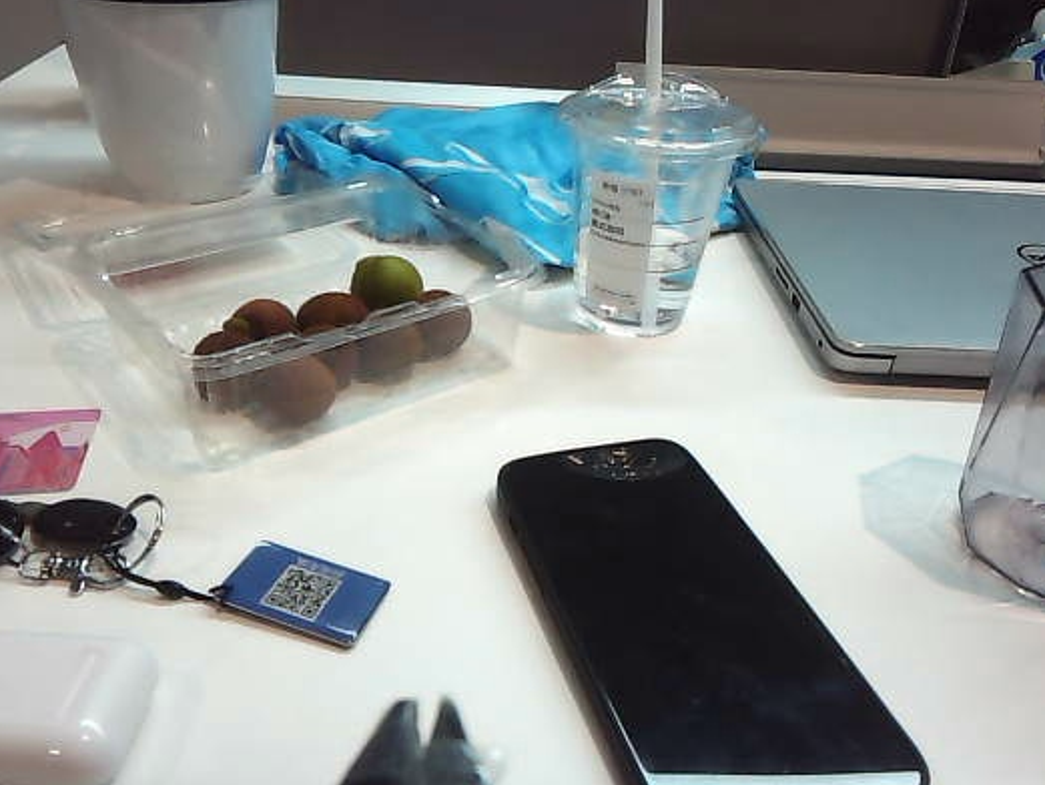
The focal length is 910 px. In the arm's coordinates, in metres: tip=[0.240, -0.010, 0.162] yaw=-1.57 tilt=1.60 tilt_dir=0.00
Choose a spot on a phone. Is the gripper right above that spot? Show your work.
Phone: pixel (709, 639)
Going straight down, the gripper lands: below the image
Offset right in the image ~ 0.074 m
Offset up in the image ~ 0.148 m
Image right, in the arm's axes = (cos(yaw), sin(yaw)) = (cos(-1.57), sin(-1.57)) = (0.001, -1.000)
Image up, in the arm's axes = (-sin(yaw), cos(yaw)) = (1.000, 0.001)
Move = offset right * image right + offset up * image up = 0.074 * (0.001, -1.000) + 0.148 * (1.000, 0.001) = (0.148, -0.074) m
New position = tip + move = (0.240, -0.010) + (0.148, -0.074) = (0.388, -0.084) m
Distance to move = sqrt(0.148**2 + (-0.074)**2) = 0.165 m
Lined up (within 0.02 m)? 0.165 >= 0.02, so no
